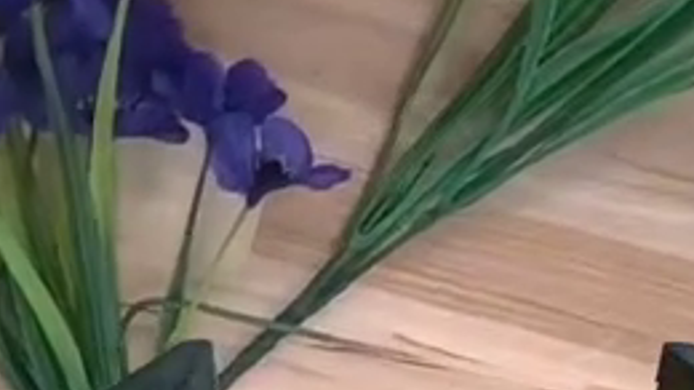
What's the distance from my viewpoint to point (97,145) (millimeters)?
It's roughly 199 mm from the lens.
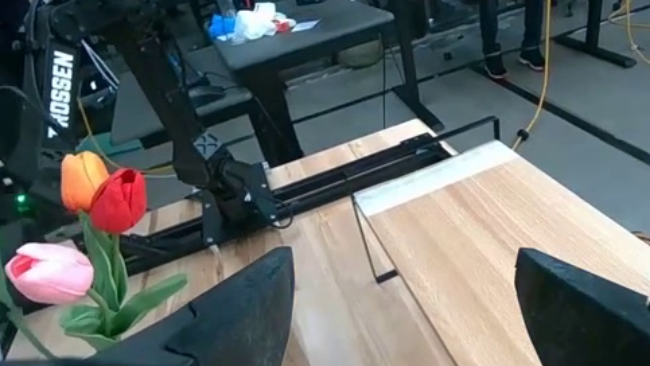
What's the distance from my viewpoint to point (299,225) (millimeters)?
It's roughly 745 mm from the lens.
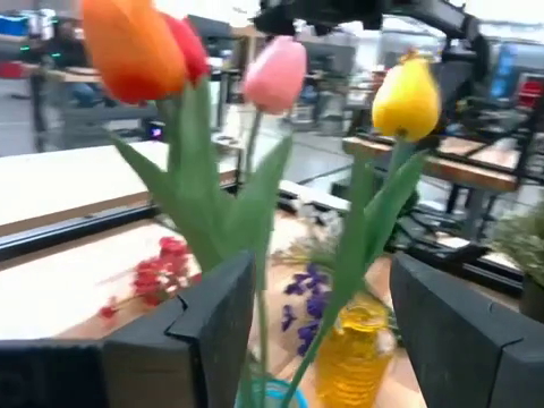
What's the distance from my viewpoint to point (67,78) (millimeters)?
It's roughly 3143 mm from the lens.
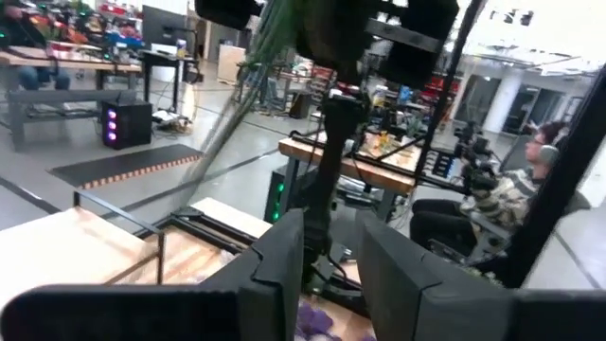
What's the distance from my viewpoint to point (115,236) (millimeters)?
It's roughly 488 mm from the lens.
